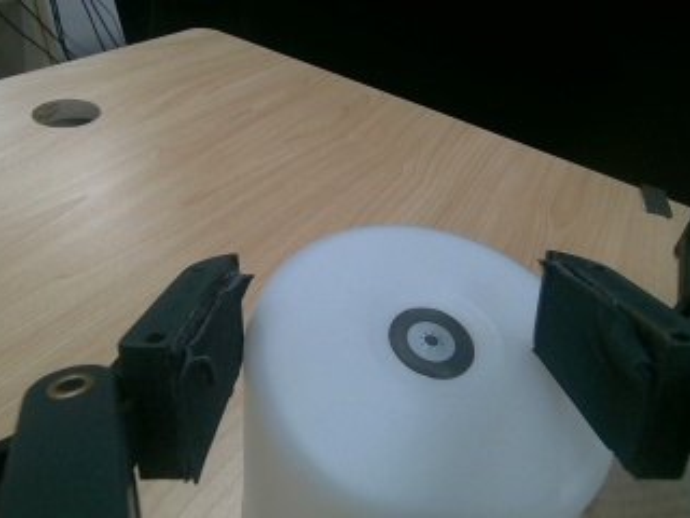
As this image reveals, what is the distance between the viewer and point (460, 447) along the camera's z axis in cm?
7.5

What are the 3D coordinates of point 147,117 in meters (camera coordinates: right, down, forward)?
(-0.165, -0.118, 0.388)

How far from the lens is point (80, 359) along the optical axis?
0.22 meters

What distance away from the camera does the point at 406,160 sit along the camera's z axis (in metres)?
0.40

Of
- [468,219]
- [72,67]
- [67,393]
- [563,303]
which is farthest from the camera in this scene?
[72,67]

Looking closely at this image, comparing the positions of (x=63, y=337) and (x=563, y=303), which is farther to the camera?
(x=63, y=337)

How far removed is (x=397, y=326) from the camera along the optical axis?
89mm

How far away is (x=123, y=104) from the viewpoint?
1.306ft

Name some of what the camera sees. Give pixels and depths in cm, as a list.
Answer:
- white round tub [412, 365]: 8.4 cm

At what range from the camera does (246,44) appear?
1.784 feet

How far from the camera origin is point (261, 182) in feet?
1.13

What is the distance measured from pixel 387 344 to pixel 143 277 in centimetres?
21.3

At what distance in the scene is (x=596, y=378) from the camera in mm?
75

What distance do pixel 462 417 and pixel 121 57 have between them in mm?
517

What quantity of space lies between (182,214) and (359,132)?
0.19 metres

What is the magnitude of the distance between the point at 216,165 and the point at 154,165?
4.4cm

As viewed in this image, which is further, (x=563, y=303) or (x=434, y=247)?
(x=434, y=247)

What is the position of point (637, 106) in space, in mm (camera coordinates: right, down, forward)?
(336, -175, 538)
